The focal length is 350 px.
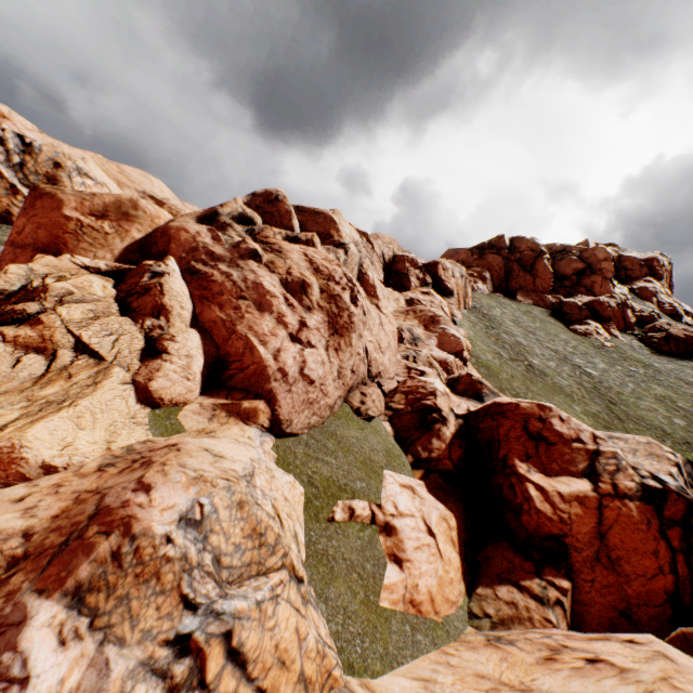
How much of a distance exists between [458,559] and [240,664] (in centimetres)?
760

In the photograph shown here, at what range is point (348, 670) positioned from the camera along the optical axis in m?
6.58

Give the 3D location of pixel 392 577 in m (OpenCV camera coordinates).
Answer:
(1.11, 5.57, 8.35)

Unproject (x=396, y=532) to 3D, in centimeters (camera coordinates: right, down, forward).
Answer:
(135, 497, 927)

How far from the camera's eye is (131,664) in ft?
12.0

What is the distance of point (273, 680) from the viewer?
15.6 ft

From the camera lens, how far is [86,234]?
11062mm

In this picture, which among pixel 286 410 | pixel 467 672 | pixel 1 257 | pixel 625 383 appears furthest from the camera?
pixel 625 383

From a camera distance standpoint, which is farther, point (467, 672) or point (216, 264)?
point (216, 264)

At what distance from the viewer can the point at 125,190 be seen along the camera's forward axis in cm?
7238

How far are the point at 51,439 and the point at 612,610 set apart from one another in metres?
14.7

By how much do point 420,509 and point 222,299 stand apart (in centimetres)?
896

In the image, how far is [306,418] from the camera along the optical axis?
1077 cm

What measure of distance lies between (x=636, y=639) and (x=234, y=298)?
12.8 meters

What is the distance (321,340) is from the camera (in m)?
11.9

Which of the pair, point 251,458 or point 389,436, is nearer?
point 251,458

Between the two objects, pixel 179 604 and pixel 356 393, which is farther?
pixel 356 393

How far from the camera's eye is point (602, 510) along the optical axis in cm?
1057

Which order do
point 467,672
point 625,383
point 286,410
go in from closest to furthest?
1. point 467,672
2. point 286,410
3. point 625,383

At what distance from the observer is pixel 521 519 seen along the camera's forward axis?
10672mm

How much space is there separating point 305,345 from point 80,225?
807 cm

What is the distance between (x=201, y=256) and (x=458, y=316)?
1276 inches

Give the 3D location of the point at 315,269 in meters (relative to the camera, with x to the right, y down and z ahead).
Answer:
(-1.21, -3.04, 13.60)
